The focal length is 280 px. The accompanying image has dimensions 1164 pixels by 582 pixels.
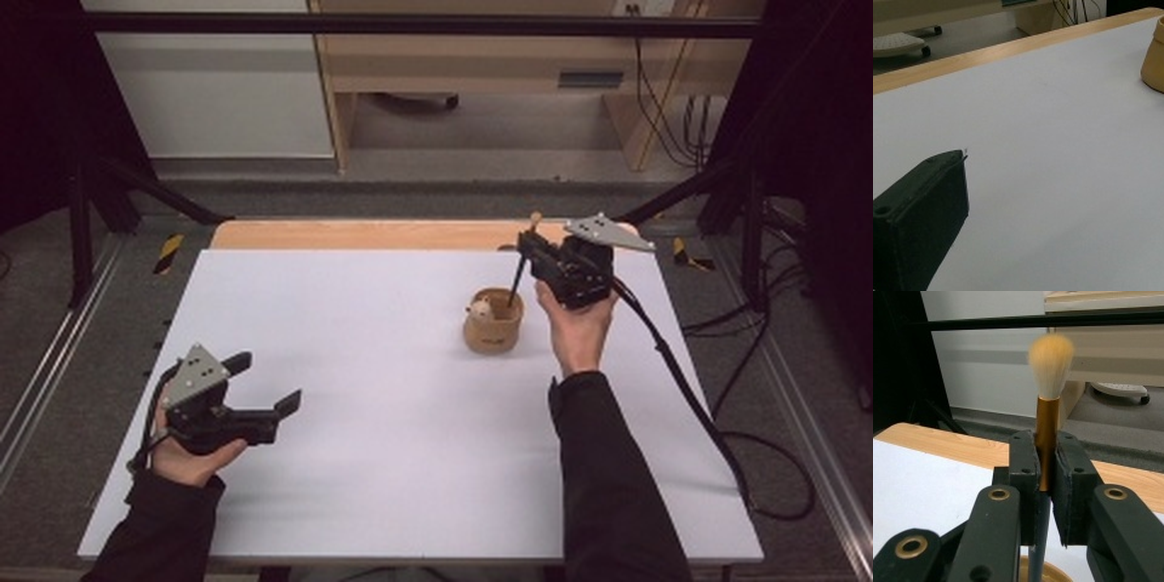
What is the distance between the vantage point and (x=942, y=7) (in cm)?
135.5

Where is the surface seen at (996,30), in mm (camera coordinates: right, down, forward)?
(-152, -829, 2089)

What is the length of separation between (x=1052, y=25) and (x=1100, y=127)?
63.94 inches

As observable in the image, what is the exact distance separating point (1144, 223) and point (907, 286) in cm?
18.9

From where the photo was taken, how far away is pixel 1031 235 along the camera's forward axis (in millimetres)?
212

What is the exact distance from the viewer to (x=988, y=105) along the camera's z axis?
0.346 m

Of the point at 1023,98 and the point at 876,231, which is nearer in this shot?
the point at 876,231

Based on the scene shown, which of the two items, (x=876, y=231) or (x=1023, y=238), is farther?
(x=1023, y=238)

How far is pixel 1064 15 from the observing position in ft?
5.327

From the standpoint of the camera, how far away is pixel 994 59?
18.60 inches

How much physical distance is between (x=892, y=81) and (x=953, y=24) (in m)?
1.986

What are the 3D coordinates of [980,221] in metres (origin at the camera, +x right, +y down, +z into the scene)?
(-0.028, 0.059, 0.227)

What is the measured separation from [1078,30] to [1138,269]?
48.6 centimetres

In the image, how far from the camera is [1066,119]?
0.313m

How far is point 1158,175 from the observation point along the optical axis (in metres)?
0.242

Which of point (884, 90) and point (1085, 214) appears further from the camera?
point (884, 90)

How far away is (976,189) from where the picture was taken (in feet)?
0.822

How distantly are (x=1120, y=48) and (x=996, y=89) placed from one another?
0.220 metres

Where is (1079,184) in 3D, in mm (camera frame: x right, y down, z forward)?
(54, 34, 244)

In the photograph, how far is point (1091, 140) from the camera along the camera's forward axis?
28.4 centimetres

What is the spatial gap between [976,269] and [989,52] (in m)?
0.382

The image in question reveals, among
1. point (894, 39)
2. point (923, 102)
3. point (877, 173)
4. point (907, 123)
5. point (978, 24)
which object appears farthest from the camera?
point (978, 24)

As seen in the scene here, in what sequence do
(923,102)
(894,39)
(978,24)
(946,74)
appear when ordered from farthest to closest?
(978,24) > (894,39) > (946,74) > (923,102)
